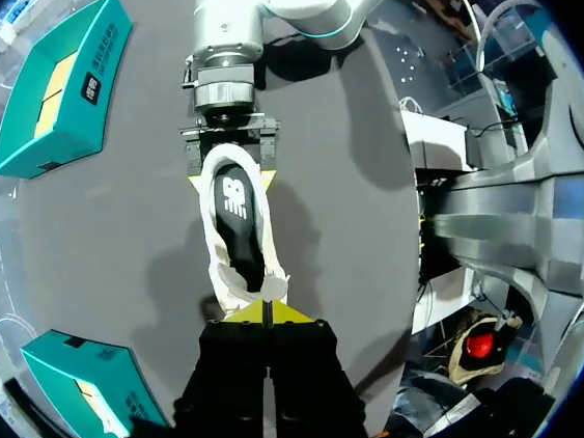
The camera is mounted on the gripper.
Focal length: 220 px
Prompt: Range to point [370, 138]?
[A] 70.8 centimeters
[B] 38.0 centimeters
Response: B

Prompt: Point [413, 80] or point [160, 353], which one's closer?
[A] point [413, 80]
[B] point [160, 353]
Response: B

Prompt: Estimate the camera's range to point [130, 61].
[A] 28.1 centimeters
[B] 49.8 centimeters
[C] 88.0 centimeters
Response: A

